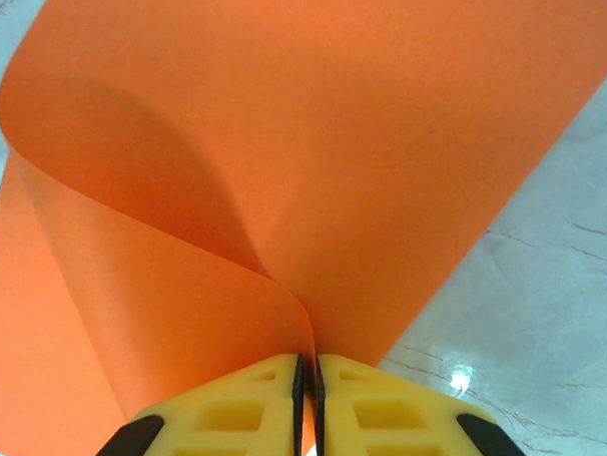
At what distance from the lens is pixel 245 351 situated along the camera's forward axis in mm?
92

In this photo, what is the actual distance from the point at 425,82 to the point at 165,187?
2.23 inches

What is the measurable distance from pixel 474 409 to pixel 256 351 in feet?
0.155

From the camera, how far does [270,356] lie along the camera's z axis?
0.299 ft

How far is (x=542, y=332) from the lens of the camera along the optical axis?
0.081m

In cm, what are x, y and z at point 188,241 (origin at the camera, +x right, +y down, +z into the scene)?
(-2.5, 0.3, 8.7)

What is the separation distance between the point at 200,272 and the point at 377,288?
3.9cm

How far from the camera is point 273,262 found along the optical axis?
85 mm

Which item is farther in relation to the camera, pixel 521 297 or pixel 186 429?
pixel 521 297

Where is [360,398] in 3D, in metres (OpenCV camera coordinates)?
(0.010, 0.030, 0.068)

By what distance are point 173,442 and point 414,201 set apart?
0.058 metres

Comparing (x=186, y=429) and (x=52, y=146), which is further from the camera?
(x=52, y=146)

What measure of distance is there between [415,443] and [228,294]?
0.049 metres

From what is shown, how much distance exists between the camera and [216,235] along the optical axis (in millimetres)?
86

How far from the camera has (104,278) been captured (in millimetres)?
94

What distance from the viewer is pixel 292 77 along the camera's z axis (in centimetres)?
7.5

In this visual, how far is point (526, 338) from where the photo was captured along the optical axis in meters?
0.082

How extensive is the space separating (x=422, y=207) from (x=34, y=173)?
0.286 feet

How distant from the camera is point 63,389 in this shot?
10.8 cm

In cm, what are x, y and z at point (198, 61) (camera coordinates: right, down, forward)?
(-2.1, -3.3, 7.7)

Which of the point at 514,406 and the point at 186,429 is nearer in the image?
the point at 186,429
